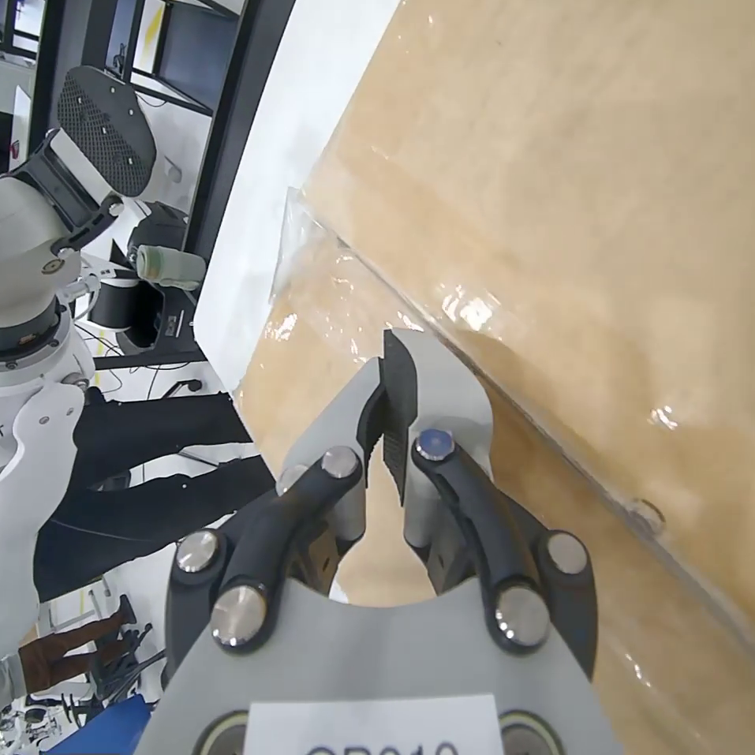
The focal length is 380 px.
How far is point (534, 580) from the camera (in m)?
0.063
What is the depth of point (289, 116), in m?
0.405
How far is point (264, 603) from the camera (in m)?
0.060
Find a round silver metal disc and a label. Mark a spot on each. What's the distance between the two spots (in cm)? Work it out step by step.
Round silver metal disc: pixel (198, 547), depth ≈ 7.0 cm
Label: pixel (436, 724), depth ≈ 5.0 cm
Difference in the image plane ≈ 4.4 cm
Depth difference = 7.0 - 5.0 = 2.0 cm
Total distance = √(difference in the image plane² + depth difference²) = √(4.4² + 2.0²) = 4.8 cm
